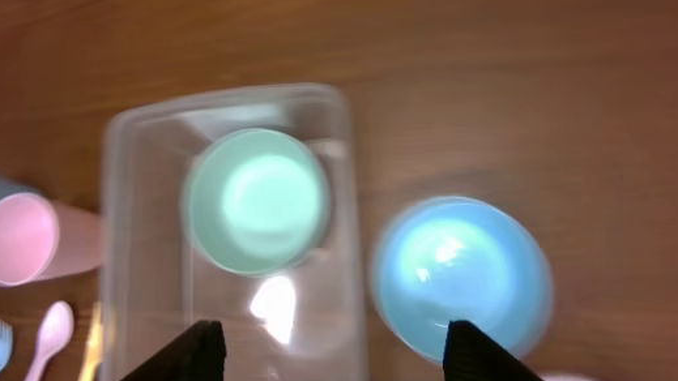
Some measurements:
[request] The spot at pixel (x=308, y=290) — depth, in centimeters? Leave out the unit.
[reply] 37.5
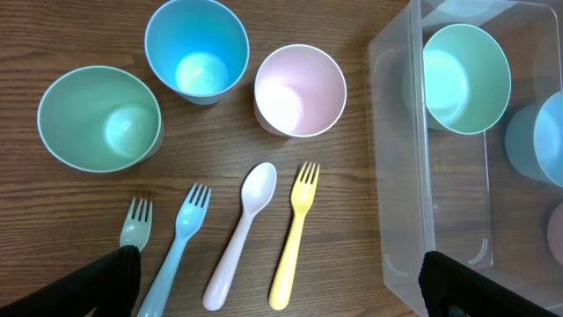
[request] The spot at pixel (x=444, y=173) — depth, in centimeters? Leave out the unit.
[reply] 35.8
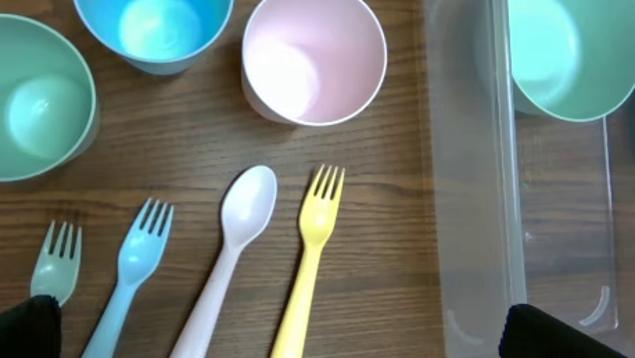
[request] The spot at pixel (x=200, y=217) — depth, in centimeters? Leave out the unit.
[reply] 29.6
